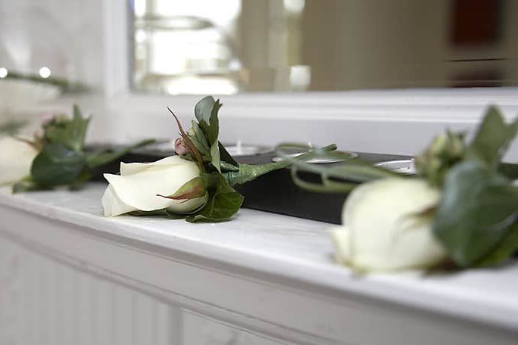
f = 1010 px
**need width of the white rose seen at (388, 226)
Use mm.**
44 mm

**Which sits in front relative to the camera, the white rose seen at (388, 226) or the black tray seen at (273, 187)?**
The white rose

